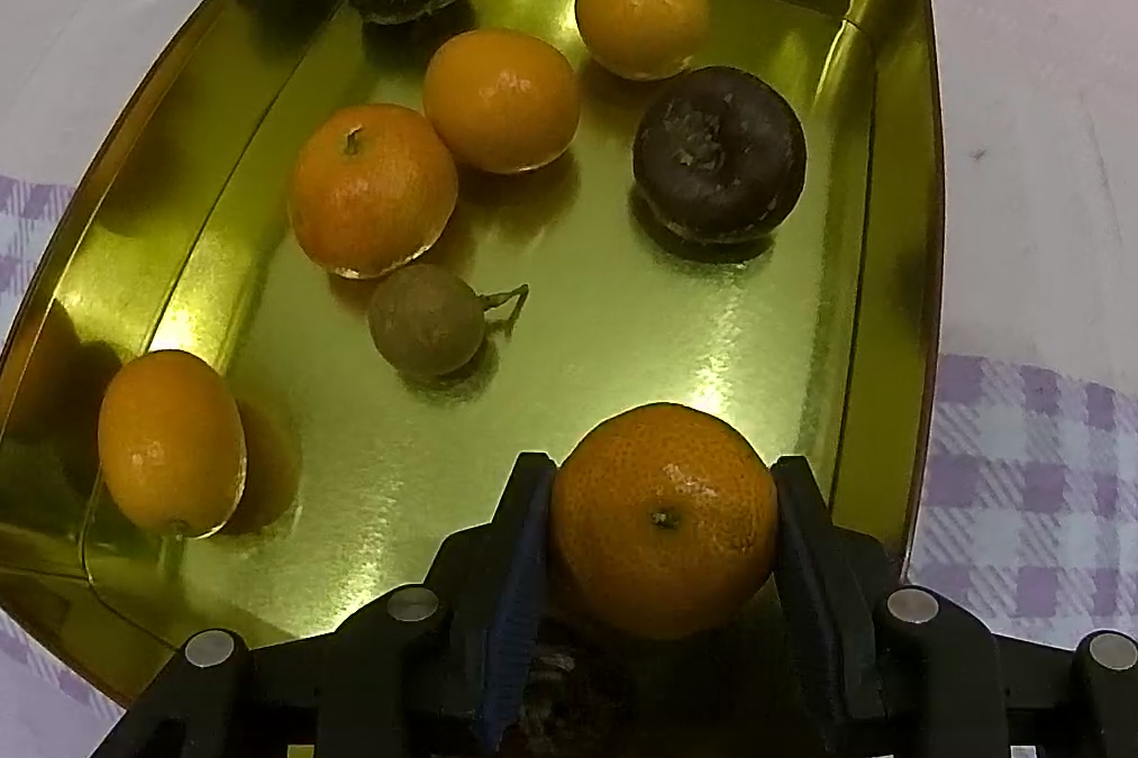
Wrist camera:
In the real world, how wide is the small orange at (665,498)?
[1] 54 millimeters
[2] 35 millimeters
[2]
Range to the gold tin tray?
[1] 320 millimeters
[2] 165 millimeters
[2]
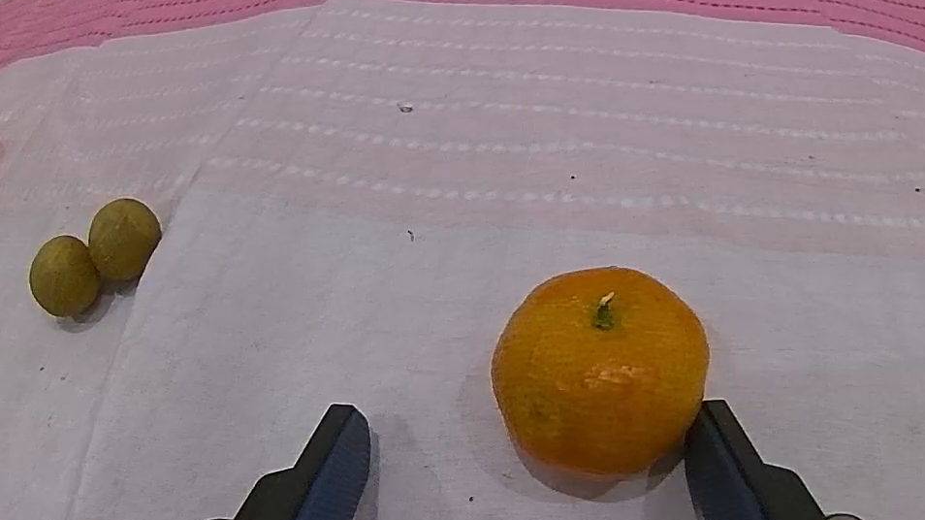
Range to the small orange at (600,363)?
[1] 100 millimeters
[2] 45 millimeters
[1]
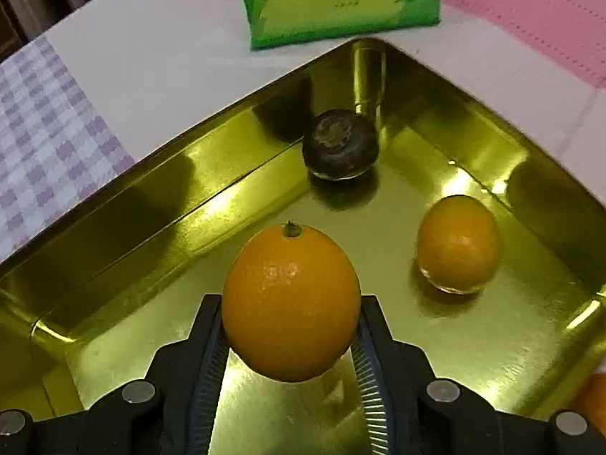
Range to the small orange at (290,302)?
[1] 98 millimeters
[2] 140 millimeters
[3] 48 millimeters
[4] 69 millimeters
[1]
